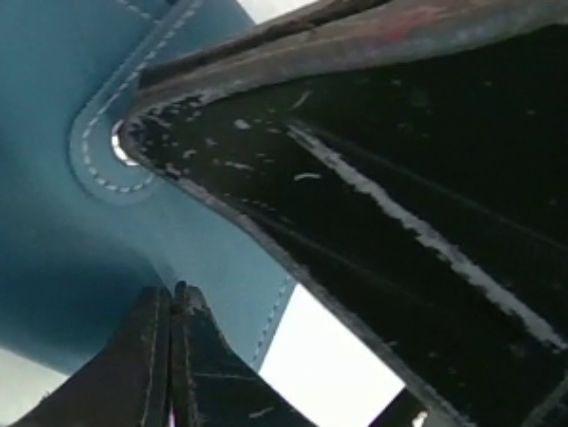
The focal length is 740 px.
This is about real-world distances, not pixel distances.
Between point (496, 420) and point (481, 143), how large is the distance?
39mm

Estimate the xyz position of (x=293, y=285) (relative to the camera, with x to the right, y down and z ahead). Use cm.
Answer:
(0.2, 1.8, 18.4)

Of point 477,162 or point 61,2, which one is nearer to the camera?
point 477,162

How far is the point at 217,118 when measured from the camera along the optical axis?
0.12 m

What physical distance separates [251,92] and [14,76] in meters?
0.05

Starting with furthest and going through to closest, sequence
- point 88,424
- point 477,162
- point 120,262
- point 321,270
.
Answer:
point 120,262 → point 321,270 → point 477,162 → point 88,424

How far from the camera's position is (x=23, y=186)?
13.1 centimetres

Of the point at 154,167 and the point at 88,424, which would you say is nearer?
the point at 88,424

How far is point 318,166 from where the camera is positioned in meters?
0.11

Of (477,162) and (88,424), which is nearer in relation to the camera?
(88,424)

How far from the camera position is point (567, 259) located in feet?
0.33

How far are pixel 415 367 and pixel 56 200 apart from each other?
0.231ft

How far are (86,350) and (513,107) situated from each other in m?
0.10

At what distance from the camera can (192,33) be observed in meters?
0.15

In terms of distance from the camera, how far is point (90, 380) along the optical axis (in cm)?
9.3

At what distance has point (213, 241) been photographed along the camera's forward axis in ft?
0.52

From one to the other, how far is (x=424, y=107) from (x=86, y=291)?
0.08 meters

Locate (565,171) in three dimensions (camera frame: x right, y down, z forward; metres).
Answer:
(0.033, -0.005, 0.094)

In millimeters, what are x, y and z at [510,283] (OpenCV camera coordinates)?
(29, 9, 101)

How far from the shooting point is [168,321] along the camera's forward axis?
4.77 inches

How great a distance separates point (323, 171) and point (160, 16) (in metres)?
0.05

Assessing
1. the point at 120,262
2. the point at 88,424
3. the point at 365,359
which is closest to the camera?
the point at 88,424

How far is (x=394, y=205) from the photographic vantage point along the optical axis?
107mm
